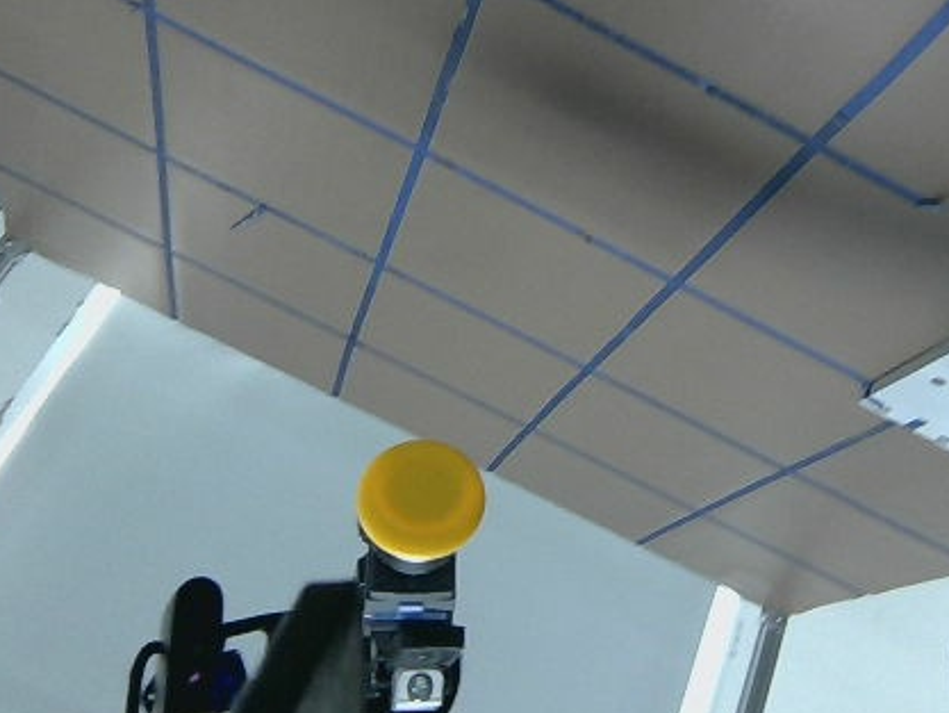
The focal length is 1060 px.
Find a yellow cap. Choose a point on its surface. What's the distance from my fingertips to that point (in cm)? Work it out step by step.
Where the fingertips would meet: at (676, 598), depth: about 16.0 cm
Yellow cap: at (419, 500), depth: about 44.8 cm
Ahead = object depth - fingertip depth = 44.8 - 16.0 = 28.8 cm
Right of the fingertips: about -8.7 cm
Down from the fingertips: about 6.2 cm
Straight-line distance = sqrt(ahead^2 + right^2 + down^2) = sqrt(28.8^2 + (-8.7)^2 + 6.2^2) = 30.7 cm
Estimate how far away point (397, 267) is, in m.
1.06
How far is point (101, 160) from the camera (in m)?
1.10
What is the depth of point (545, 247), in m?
0.92
